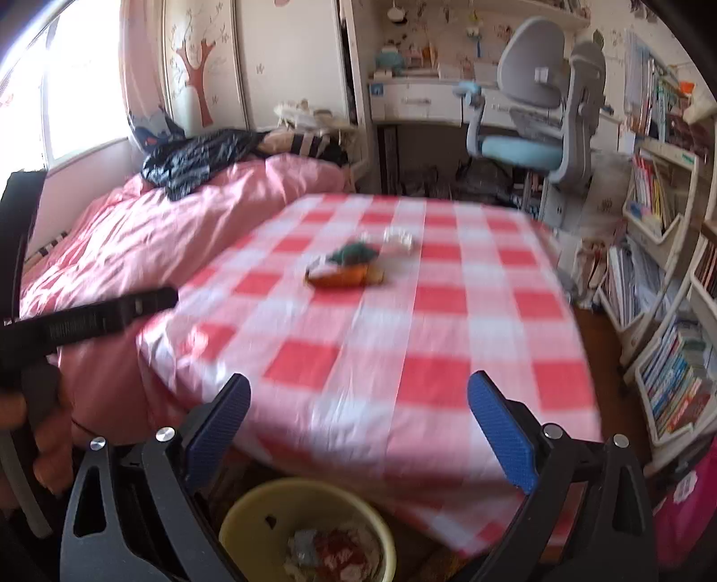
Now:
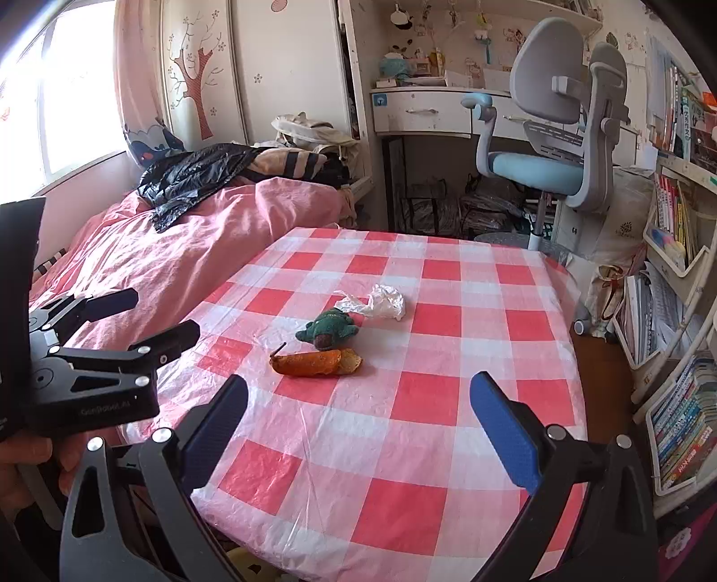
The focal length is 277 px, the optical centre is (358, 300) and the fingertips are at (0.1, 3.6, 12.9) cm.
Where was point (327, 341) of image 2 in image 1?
[354, 260]
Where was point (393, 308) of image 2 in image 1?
[404, 243]
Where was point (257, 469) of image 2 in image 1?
[300, 358]
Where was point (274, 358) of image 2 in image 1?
[306, 277]
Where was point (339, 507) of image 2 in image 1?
[380, 378]
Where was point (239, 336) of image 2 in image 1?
[267, 271]
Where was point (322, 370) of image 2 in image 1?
[350, 282]
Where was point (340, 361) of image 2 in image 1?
[366, 273]
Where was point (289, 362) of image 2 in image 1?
[321, 278]
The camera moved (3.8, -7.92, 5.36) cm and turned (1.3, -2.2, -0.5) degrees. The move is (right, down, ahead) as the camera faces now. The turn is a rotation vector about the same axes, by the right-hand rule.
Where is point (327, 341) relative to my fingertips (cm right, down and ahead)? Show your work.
Match in image 1: (354, 260)
Lens distortion: small
Without the rotation = (354, 260) rotated by (-1.3, 2.2, 0.5) degrees = (365, 266)
Shift in y = 266 - 341 = -75 px
Pixels from centre = 266 - 300 = -34 px
Depth = (focal length * move down - pixels from centre * move ahead) / shift = (277 * (-7.92) - (-34) * 5.36) / (-75) = (-2193.84 - (-182.24)) / (-75) = -2011.6 / (-75) = 26.8 cm
Right of the camera = (x - centre x) * depth / focal length = (327 - 358) * 26.8 / 277 = -3.0 cm
Down from the camera = (y - centre y) * depth / focal length = (341 - 300) * 26.8 / 277 = 4.0 cm
From the fingertips = (right, down, depth) - fingertips = (-3.0, 4.0, 26.8) - (0.1, 3.6, 12.9) = (-3.1, 0.4, 13.9) cm
Between the fingers? no
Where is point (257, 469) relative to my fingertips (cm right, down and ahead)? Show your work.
Match in image 1: (300, 358)
Lens distortion: too large to triangulate
Depth by eye: about 17.9 cm
Right of the camera: about -8.0 cm
Down from the camera: about 13.4 cm
From the fingertips = (right, down, depth) - fingertips = (-8.0, 13.4, 17.9) - (0.1, 3.6, 12.9) = (-8.1, 9.8, 5.0) cm
Between the fingers? no
